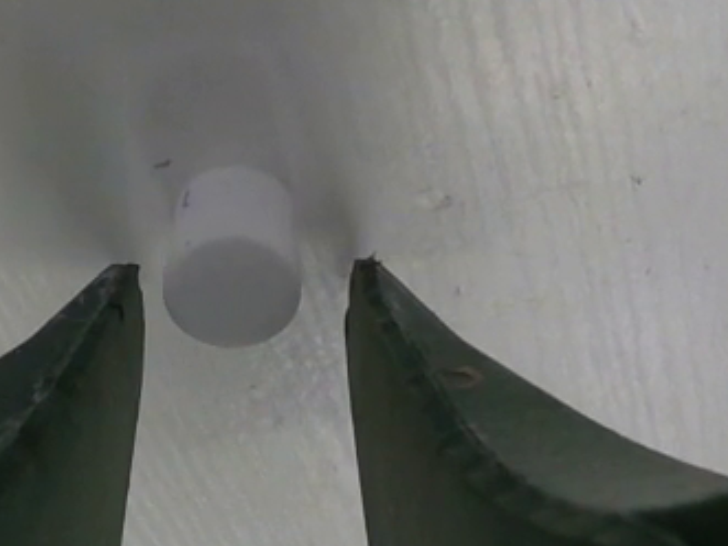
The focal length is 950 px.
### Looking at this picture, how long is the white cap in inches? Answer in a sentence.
From one end to the other, the white cap is roughly 1.0 inches.

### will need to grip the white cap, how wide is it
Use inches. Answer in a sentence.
The white cap measures 0.7 inches across.

